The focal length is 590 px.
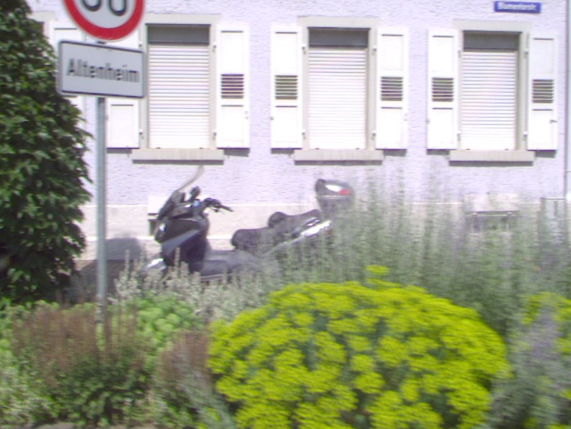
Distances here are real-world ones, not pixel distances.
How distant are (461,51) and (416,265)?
646 cm

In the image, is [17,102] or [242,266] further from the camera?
[242,266]

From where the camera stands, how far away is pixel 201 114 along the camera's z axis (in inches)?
375

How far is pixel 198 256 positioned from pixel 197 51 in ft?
14.0

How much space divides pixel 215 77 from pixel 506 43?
4.86 m

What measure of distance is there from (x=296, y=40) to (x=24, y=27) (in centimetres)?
537

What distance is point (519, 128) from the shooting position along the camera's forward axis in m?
9.81

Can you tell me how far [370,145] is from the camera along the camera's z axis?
9.57 meters

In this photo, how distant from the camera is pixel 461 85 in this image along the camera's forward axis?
9.58 meters

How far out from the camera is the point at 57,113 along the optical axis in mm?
4721

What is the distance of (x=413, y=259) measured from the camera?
3794 mm

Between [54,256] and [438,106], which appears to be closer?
[54,256]

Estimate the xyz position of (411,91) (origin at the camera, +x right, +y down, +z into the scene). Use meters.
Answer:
(2.05, -1.92, 9.49)

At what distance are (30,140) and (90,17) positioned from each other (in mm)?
1107

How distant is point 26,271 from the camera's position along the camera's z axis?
14.4 ft

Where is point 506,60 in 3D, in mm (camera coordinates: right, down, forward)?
(3708, -2482, 9740)

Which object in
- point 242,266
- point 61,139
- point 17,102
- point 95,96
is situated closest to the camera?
point 95,96

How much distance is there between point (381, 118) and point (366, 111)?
305mm

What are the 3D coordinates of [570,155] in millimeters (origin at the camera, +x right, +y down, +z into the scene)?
(4727, -944, 9704)

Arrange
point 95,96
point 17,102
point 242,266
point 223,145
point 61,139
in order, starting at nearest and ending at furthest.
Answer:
point 95,96, point 17,102, point 61,139, point 242,266, point 223,145

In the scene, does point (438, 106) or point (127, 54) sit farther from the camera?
point (438, 106)

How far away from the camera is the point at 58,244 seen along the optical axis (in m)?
4.88

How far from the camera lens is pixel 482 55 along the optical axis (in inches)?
381
